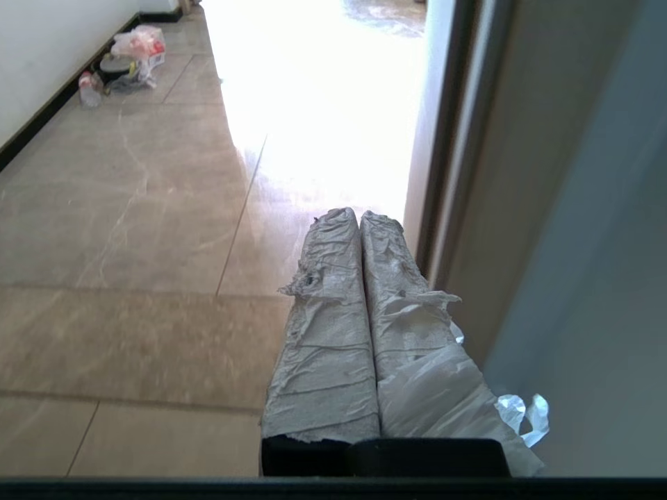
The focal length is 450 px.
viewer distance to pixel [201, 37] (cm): 195.5
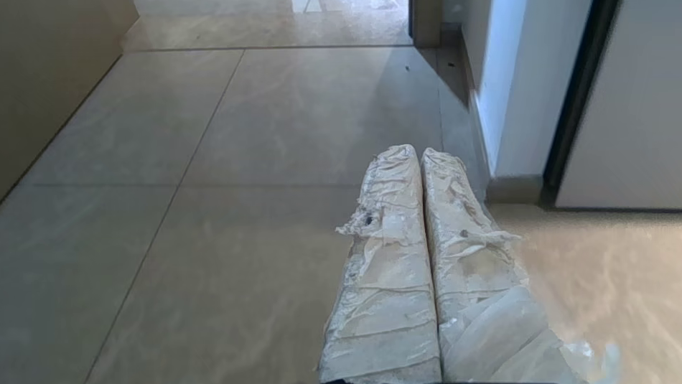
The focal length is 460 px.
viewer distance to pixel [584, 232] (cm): 88.7
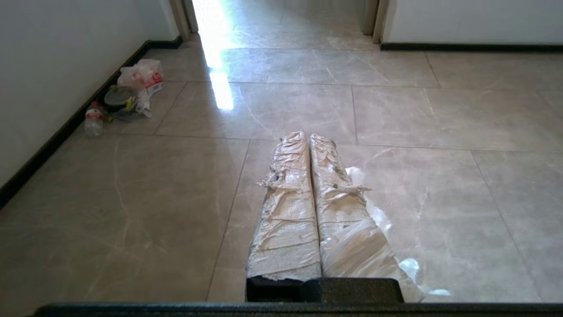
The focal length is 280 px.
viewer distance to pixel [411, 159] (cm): 100.4
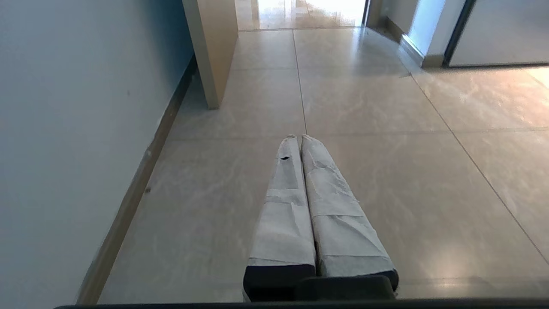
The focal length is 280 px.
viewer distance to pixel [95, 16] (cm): 75.4
